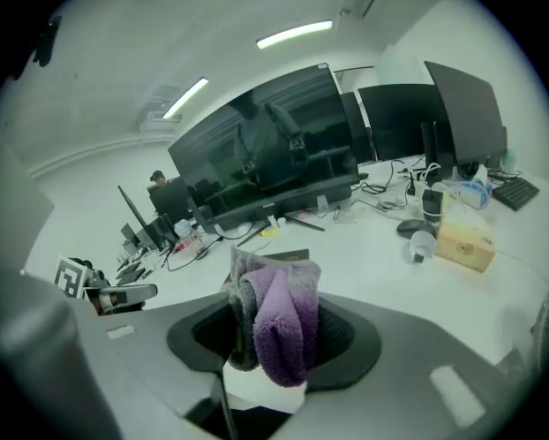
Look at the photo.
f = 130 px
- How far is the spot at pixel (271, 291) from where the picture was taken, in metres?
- 0.083 metres
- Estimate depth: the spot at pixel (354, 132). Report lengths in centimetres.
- 55.3 centimetres
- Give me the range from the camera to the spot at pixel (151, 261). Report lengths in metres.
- 0.768 metres
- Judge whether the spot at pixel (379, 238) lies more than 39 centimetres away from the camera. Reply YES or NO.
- NO
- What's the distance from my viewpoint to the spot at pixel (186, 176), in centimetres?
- 46.3 centimetres
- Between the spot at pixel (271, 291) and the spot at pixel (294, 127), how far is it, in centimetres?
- 40.5 centimetres
